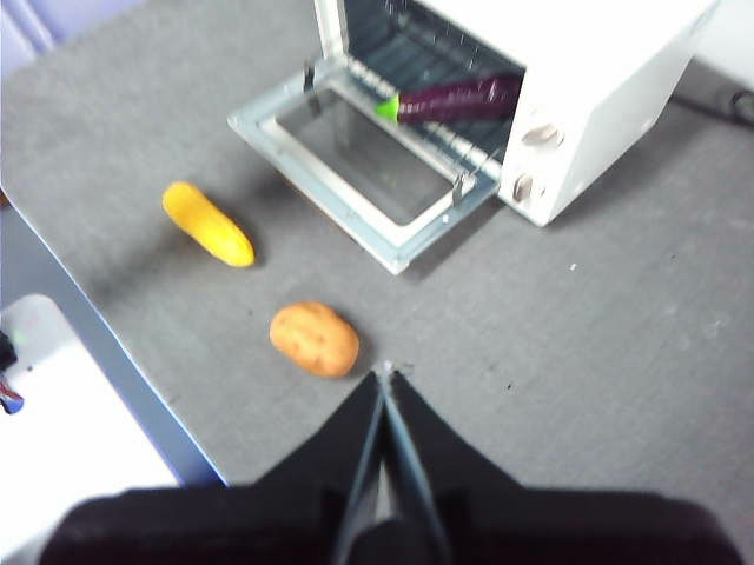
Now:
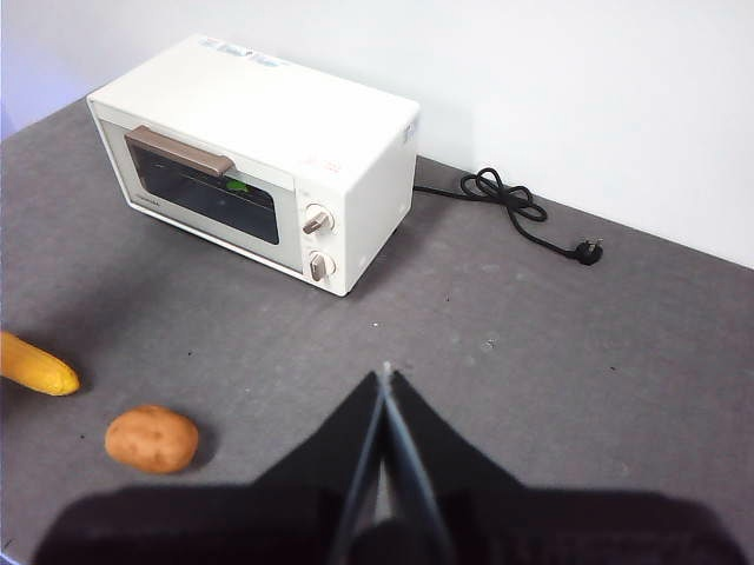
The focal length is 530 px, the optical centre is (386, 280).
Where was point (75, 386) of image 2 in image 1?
[250, 260]
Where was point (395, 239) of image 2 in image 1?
[622, 162]
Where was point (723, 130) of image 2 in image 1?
out of view
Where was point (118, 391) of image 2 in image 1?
[288, 274]
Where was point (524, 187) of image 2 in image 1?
out of view
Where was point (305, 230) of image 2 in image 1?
[524, 140]
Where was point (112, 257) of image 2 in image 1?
[301, 122]
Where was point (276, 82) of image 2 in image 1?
out of view
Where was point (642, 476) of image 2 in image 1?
out of view
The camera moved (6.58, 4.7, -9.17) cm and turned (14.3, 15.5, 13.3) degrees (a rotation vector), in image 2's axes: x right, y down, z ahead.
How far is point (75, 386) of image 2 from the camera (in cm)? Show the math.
In image 1: (250, 260)
Lens distortion: small
Corrected for the turn = (250, 260) rotated by (-14.3, -15.5, -13.3) degrees = (90, 455)
Shift in y = 455 - 386 = 69 px
Pixels from centre = 455 - 280 = 175 px
Depth = (focal length * move down - pixels from centre * move ahead) / shift = (530 * 4.7 - 175 * (-9.17)) / 69 = (2491 - (-1604.75)) / 69 = 4095.75 / 69 = 59.4 cm
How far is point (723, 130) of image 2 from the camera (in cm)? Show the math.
In image 1: out of view, so can't triangulate
Depth by eye: about 70.4 cm
